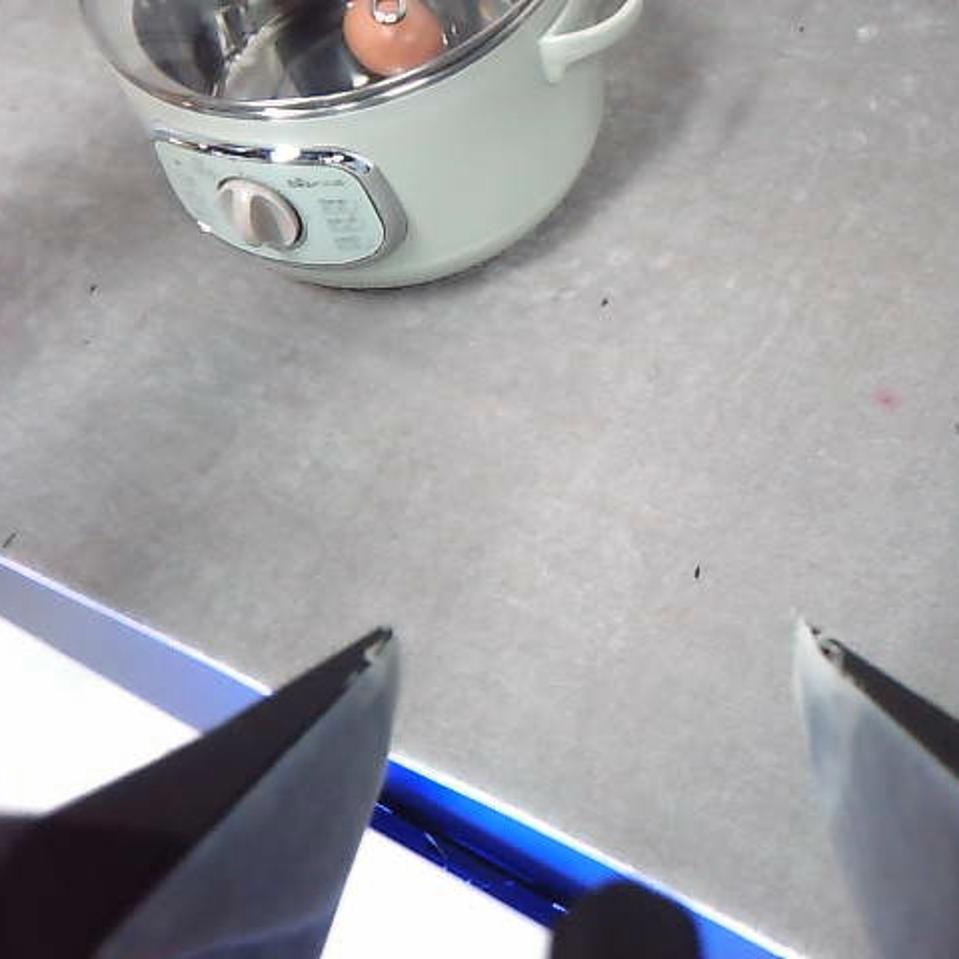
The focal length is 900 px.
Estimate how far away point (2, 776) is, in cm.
39.7
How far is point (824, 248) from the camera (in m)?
0.49
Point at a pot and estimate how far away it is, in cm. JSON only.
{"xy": [388, 168], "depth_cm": 40.5}
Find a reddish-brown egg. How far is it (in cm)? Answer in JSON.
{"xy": [394, 32], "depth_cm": 47.7}
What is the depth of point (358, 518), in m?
0.44
